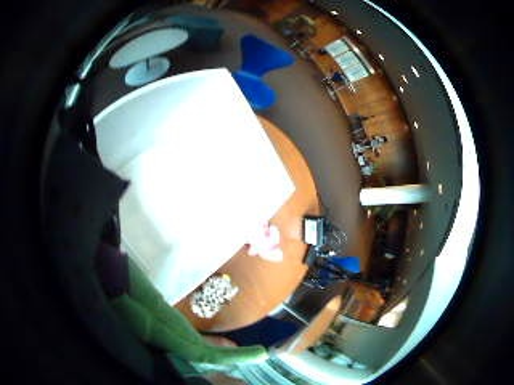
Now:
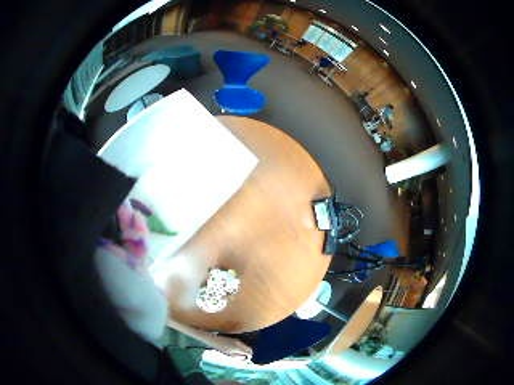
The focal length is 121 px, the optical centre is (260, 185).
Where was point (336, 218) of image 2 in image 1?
[322, 237]
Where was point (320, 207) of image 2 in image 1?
[311, 224]
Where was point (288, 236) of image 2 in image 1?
[278, 245]
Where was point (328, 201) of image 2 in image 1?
[320, 220]
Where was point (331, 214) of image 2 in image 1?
[320, 232]
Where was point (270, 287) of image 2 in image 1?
[255, 290]
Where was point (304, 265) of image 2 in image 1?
[286, 271]
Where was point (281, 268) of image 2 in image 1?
[267, 273]
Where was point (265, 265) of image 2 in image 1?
[254, 270]
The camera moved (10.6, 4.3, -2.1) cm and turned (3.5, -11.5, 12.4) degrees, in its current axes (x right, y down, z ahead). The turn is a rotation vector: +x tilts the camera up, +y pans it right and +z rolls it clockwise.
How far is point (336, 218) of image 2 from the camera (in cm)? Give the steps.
In image 1: (322, 237)
Lens distortion: too large to triangulate
Depth ≈ 40.0 cm
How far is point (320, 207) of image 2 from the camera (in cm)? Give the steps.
In image 1: (311, 224)
Lens distortion: small
With the camera's turn undone = (311, 224) rotated by (-3.5, 11.5, -12.4) degrees = (354, 221)
Disparity in x = 354 - 320 = 34 px
Pixels from centre = 354 - 260 = 94 px
Depth = (focal length · move right - pixels from centre · move ahead) / disparity = (121 · 10.6 - 94 · (-2.1)) / 34 = (1282.6 - (-197.4)) / 34 = 1480 / 34 = 43.5 cm
